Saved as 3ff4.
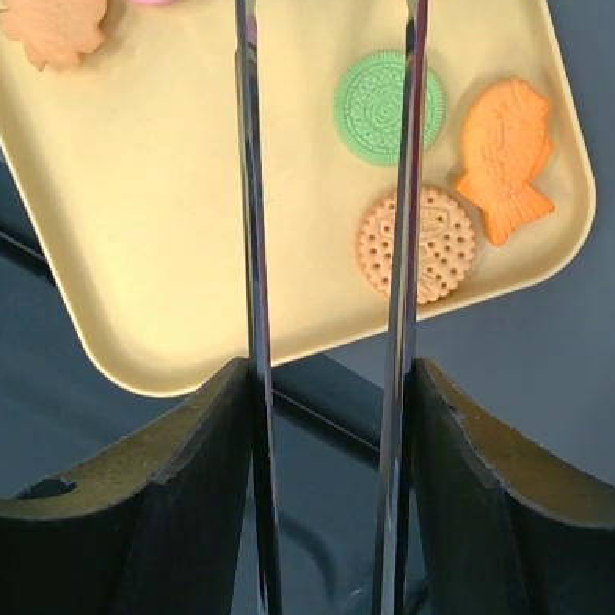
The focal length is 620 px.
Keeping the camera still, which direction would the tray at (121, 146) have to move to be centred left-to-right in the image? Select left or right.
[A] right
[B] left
[A]
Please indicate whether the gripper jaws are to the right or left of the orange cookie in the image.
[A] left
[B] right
[B]
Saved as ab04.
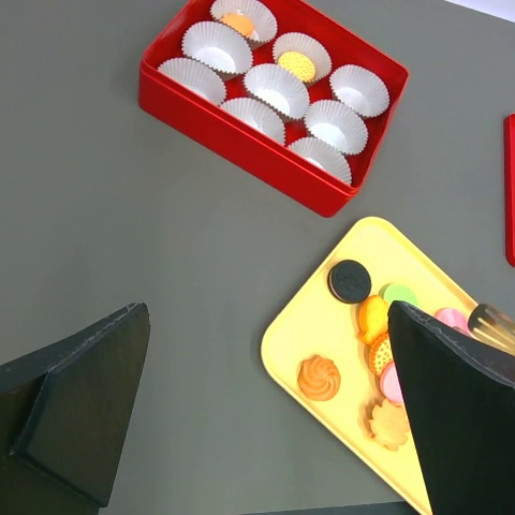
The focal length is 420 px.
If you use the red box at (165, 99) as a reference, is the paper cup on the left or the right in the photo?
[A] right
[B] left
[A]
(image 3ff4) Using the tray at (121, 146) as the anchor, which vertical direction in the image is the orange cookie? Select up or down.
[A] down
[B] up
[B]
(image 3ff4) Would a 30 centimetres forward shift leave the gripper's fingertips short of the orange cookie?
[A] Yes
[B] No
[B]
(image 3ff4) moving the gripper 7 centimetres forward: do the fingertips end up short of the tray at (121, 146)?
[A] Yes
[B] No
[A]
